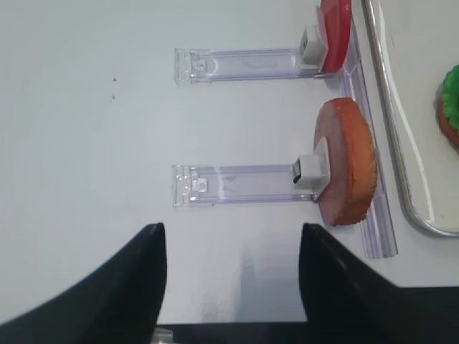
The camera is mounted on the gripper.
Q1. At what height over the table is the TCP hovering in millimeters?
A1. 182 mm

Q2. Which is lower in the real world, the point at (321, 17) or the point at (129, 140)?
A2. the point at (129, 140)

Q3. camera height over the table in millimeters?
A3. 305 mm

